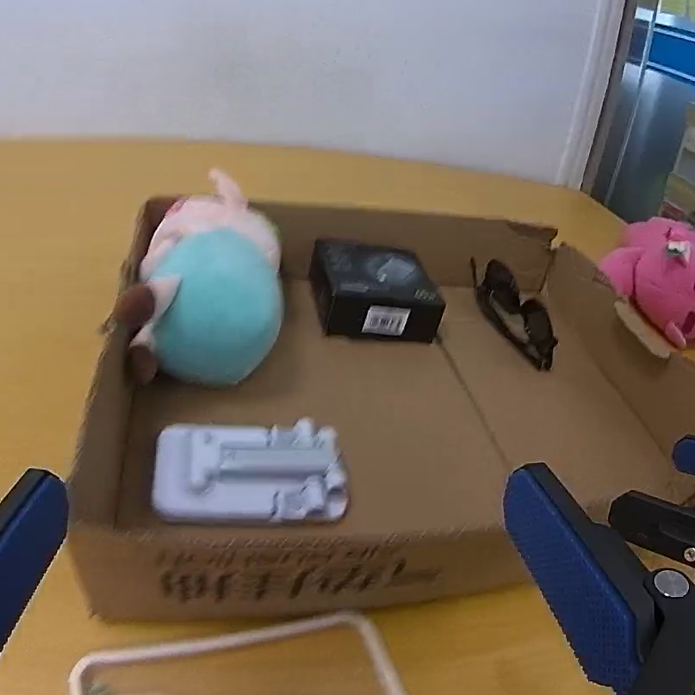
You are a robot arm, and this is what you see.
Q: Is the black carton at column 374, row 292 to the right of the teal plush or to the left of it, in the image?
(a) left
(b) right
A: (b)
Q: Tell me whether the teal plush needs to go down or up in the image to reach the cardboard box at column 283, row 568.
(a) up
(b) down
A: (b)
Q: Image question: is the cardboard box at column 283, row 568 up or down from the black carton at column 374, row 292?
(a) up
(b) down
A: (b)
Q: right or left: where does the grey tray at column 248, row 474 have to go to get to the black carton at column 374, row 292?
(a) right
(b) left
A: (a)
